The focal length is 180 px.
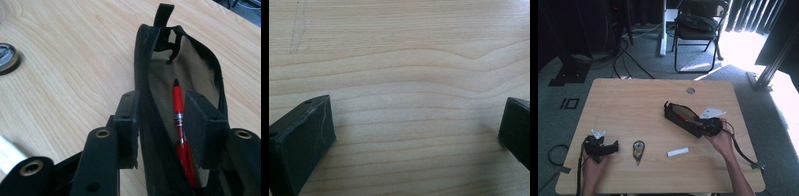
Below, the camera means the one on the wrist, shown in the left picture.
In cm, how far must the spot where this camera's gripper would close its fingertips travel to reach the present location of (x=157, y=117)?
1.9

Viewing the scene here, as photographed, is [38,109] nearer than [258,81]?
Yes

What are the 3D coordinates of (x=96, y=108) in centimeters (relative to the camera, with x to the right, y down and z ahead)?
(-4.1, 1.3, 22.2)

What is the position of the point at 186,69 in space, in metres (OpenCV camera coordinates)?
(0.078, -0.039, 0.241)

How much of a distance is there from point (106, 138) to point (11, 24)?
0.33m

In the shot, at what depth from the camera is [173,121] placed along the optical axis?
21.3 centimetres

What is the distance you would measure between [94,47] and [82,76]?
6.1 centimetres

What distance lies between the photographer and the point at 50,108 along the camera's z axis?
0.725 feet

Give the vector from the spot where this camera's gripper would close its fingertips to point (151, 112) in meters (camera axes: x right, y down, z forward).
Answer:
(-0.002, 0.004, 0.021)

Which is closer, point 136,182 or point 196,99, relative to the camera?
point 196,99

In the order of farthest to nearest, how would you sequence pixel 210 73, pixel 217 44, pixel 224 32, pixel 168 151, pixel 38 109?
1. pixel 224 32
2. pixel 217 44
3. pixel 38 109
4. pixel 210 73
5. pixel 168 151

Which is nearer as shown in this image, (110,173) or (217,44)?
(110,173)

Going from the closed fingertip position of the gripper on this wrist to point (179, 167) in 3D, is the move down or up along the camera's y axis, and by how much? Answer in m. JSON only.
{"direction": "down", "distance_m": 0.040}

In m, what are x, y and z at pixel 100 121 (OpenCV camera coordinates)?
(-0.036, 0.027, 0.212)

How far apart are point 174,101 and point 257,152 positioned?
16.6 cm

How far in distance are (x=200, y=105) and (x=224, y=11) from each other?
373 millimetres

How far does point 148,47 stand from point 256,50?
237 mm

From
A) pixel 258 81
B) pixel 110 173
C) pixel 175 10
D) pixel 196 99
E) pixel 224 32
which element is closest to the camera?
pixel 110 173

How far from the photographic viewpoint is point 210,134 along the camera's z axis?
7.4 centimetres

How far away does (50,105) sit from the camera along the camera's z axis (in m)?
0.22

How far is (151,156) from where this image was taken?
0.13 metres

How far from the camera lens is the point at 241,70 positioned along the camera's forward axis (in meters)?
0.27

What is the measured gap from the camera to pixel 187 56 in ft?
0.76

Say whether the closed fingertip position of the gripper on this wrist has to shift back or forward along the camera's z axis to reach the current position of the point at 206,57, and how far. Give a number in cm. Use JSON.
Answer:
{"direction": "forward", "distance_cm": 6.1}

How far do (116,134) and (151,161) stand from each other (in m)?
0.07

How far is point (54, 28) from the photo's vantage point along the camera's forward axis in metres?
0.30

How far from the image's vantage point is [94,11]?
1.110 feet
